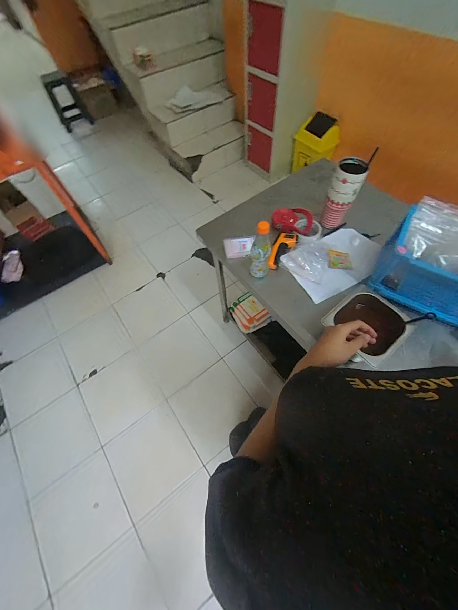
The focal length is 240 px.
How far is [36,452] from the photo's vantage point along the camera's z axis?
1.346m

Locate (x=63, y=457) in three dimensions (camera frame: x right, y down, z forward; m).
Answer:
(-0.912, 0.844, 1.343)

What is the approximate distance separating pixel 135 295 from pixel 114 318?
0.689 feet

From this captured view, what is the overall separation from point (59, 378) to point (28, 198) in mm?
1500

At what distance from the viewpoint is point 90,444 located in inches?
55.10

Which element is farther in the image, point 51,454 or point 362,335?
point 51,454

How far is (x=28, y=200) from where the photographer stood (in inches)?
77.97

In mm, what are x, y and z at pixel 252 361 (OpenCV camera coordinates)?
(156, 368, 1580)

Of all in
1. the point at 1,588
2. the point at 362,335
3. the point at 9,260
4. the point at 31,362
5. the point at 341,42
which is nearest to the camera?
the point at 362,335

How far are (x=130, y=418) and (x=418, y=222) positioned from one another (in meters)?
1.661

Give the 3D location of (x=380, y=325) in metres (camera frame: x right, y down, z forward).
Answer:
(0.430, 0.057, 0.691)

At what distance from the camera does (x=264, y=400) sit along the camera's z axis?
1.511 meters

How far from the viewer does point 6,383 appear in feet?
5.134

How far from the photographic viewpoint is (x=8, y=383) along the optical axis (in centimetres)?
156.8

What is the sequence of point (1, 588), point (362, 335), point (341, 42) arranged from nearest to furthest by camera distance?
point (362, 335)
point (341, 42)
point (1, 588)

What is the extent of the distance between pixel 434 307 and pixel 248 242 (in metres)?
0.590

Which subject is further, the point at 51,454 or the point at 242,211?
the point at 51,454

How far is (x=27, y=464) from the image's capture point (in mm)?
1320

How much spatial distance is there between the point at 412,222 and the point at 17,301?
2381 mm

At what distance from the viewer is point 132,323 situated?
168.6 cm

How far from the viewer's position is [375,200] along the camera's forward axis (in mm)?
808

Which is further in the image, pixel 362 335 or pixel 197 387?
pixel 197 387

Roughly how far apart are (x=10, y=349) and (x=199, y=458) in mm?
1483
